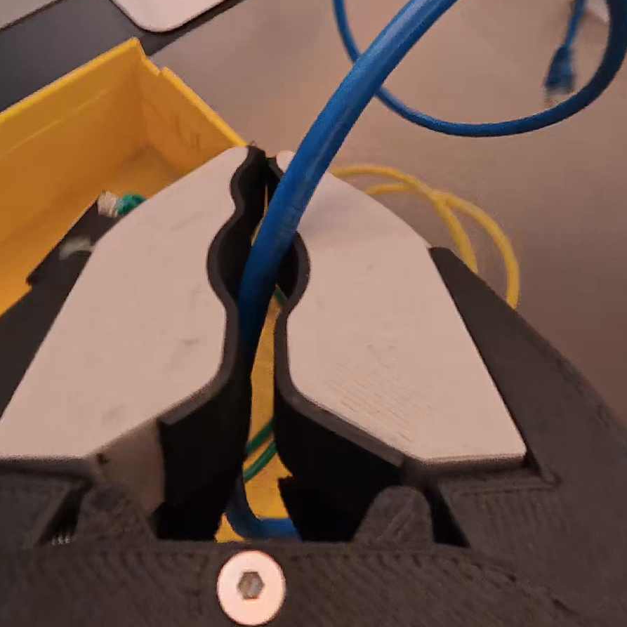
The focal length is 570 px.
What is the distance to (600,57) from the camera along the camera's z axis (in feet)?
1.678

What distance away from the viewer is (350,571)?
58mm

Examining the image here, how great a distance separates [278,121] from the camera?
0.462 m

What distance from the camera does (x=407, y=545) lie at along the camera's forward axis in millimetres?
63

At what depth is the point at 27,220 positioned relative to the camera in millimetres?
408

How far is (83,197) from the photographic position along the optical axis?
0.424 meters
